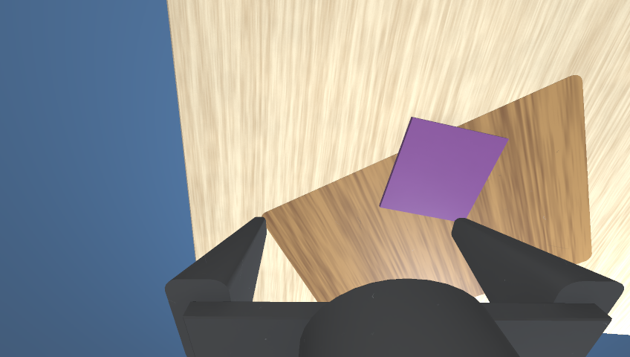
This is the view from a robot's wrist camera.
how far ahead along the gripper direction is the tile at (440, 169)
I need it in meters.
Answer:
About 0.138 m
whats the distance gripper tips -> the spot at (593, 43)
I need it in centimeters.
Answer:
About 29.0 cm
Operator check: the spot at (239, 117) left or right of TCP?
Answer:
Left
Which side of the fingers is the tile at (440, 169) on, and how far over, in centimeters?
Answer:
11.3 cm to the right
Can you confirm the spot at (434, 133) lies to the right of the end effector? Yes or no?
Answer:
Yes
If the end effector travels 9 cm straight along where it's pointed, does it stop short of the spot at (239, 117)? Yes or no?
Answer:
Yes
